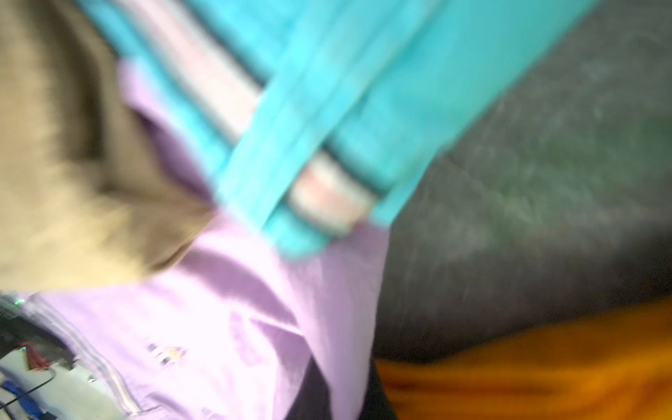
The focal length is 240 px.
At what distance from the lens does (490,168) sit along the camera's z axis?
88 millimetres

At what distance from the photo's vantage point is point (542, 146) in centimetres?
8.1

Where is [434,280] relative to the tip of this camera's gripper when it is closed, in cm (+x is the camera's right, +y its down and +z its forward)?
(4.9, -1.7, 2.2)

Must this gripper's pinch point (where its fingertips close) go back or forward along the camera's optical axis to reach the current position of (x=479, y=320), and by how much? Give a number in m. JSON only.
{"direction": "forward", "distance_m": 0.026}

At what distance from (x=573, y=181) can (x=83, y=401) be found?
0.71 meters

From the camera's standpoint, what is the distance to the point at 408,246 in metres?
0.11

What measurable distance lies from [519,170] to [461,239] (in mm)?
33

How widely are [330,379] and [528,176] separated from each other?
0.09m

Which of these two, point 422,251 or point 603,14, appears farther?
point 422,251

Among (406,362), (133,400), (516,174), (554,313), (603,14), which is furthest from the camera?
(133,400)

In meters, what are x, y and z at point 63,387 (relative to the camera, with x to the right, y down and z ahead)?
(-0.476, 0.296, 0.412)

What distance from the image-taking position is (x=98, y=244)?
7.2 centimetres

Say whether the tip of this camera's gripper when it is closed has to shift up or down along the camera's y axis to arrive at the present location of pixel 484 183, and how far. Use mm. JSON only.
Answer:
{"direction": "up", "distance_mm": 59}

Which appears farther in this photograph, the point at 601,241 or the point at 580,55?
the point at 601,241

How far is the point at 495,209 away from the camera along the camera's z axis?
0.09 metres

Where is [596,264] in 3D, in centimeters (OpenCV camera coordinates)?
(10.4, 2.2, 9.4)

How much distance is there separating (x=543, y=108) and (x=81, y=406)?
0.76 m

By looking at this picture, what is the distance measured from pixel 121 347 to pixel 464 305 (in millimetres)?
266

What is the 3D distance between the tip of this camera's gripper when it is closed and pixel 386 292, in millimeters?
43

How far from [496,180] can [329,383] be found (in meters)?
0.09

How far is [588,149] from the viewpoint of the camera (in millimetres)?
78

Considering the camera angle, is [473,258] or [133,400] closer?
[473,258]

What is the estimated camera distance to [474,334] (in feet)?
0.41

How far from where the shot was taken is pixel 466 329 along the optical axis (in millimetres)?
126

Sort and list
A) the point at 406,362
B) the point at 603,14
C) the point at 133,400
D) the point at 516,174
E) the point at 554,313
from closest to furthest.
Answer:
the point at 603,14 → the point at 516,174 → the point at 554,313 → the point at 406,362 → the point at 133,400

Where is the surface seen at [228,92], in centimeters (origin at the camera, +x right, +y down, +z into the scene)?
(-2.5, -2.5, 5.4)

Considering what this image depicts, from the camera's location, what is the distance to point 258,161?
56mm
